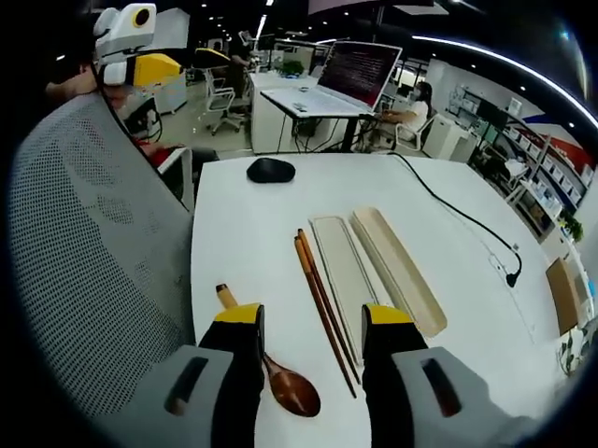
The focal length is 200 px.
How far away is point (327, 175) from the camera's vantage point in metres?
0.441

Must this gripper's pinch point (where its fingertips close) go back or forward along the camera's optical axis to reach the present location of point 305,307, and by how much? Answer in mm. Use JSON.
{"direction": "forward", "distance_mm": 93}

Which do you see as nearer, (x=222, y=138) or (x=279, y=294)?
(x=279, y=294)

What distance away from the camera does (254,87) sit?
1607 millimetres

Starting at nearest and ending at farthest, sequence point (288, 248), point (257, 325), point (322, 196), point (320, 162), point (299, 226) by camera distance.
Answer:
point (257, 325), point (288, 248), point (299, 226), point (322, 196), point (320, 162)

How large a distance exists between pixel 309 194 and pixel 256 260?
0.573ft

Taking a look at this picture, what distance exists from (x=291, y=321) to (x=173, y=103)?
4.854m

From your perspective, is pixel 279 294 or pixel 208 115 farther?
pixel 208 115

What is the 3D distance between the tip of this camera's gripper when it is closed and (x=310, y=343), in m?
0.105

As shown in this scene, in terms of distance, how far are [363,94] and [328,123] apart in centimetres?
172.0

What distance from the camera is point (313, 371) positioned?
0.164 metres

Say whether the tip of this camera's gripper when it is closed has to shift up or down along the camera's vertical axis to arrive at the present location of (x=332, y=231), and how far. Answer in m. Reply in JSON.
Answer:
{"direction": "up", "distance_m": 0.034}

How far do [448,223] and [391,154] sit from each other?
0.325 m

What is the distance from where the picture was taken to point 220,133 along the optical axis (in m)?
2.419

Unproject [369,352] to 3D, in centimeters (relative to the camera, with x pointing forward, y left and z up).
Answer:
(7.1, -2.7, -6.1)

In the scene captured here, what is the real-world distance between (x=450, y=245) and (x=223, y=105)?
2797mm

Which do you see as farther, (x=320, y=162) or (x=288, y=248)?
(x=320, y=162)

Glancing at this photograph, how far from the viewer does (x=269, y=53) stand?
123.25 inches

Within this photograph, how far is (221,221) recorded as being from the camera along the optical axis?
299mm

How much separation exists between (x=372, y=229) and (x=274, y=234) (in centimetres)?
15.7

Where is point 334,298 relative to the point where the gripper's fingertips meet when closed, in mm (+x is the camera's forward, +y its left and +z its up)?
(106, -20, -46)

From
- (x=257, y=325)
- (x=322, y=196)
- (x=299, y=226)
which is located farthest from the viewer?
(x=322, y=196)

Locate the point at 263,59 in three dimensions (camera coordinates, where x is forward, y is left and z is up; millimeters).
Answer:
(3205, 1011, 3478)

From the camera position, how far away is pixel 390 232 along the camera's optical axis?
30.1cm

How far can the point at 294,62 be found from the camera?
233.6 cm

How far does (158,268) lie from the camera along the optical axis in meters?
0.183

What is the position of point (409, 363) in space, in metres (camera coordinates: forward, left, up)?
(0.049, -0.035, -0.052)
